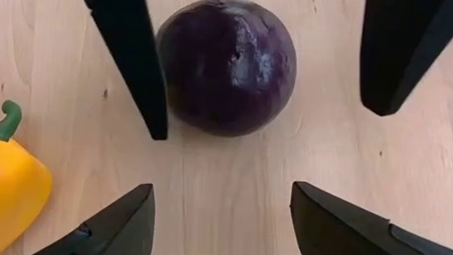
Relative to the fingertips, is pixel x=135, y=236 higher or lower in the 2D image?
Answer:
lower
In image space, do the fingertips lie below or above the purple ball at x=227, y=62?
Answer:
below
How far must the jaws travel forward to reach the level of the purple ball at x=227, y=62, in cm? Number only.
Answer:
4.2
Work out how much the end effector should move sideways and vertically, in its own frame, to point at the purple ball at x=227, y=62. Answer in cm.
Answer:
0.6 right, then 4.1 up
